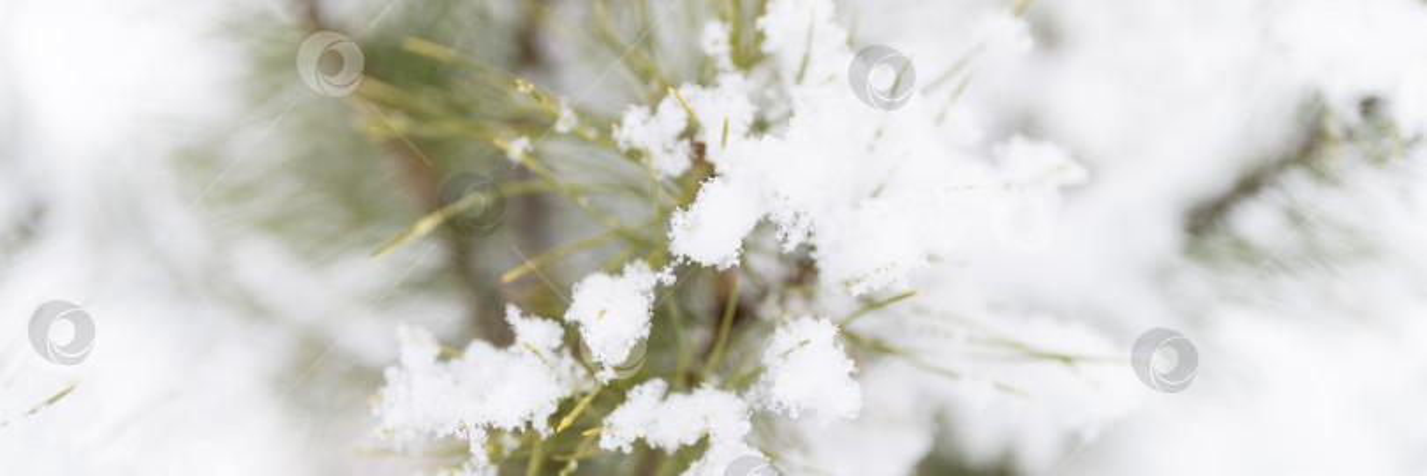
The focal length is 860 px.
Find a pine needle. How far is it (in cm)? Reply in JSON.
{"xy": [555, 256], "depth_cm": 17.8}
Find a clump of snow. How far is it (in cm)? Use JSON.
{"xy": [478, 385], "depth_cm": 15.6}
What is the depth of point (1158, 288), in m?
0.240
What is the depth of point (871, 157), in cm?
15.4
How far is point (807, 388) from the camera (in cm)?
13.5
